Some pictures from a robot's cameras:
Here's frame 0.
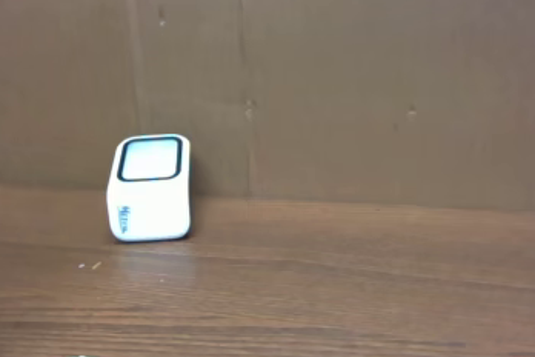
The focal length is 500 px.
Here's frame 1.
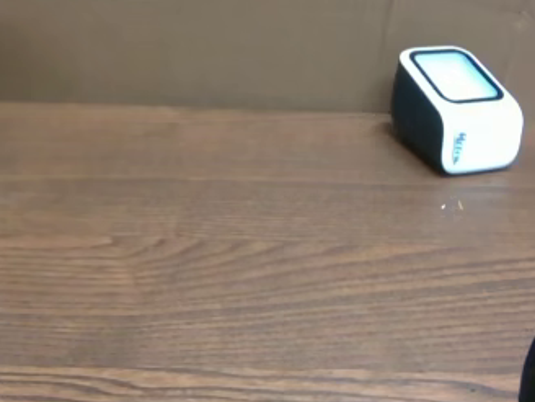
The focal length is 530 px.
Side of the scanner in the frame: right.
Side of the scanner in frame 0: left.
